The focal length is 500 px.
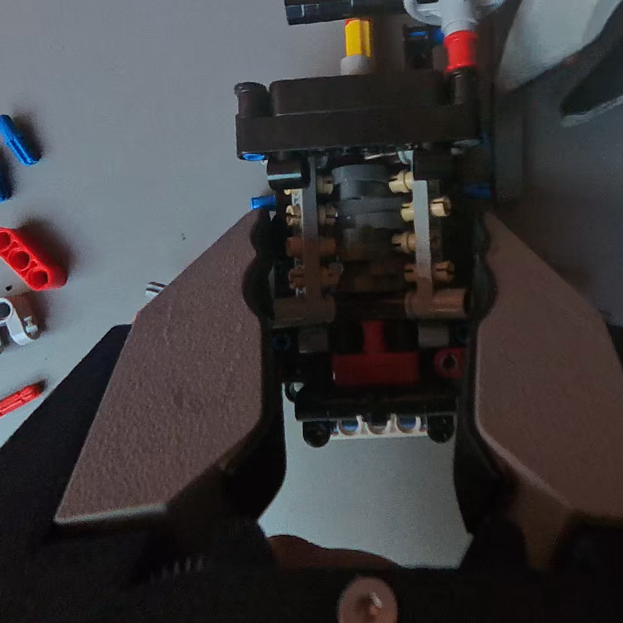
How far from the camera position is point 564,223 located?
148 millimetres

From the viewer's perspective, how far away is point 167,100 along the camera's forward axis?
6.25 inches

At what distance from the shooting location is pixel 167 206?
162 millimetres

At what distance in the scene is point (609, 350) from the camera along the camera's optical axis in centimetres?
8.1

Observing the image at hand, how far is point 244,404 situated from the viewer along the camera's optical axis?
8.0 centimetres

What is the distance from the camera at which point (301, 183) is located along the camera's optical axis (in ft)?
0.389

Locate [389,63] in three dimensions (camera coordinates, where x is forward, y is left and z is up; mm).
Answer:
(149, -25, 79)

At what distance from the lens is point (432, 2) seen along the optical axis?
0.108 metres

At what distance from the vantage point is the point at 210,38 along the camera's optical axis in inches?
6.12

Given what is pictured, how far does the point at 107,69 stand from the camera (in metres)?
0.160
